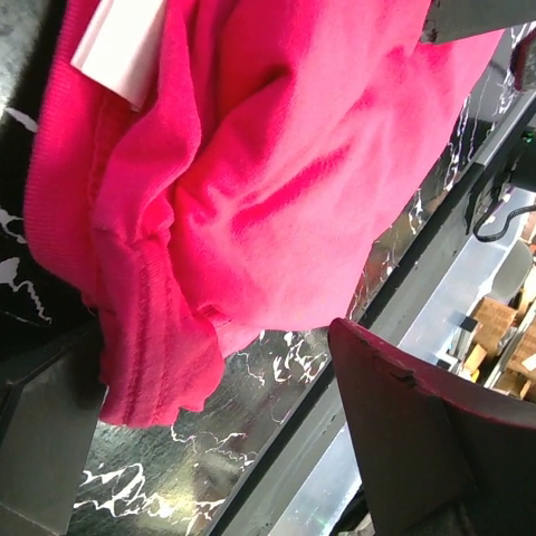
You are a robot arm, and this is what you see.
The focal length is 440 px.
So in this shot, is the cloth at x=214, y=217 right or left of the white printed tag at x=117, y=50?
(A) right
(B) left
(A)
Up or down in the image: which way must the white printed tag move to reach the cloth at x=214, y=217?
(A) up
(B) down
(B)
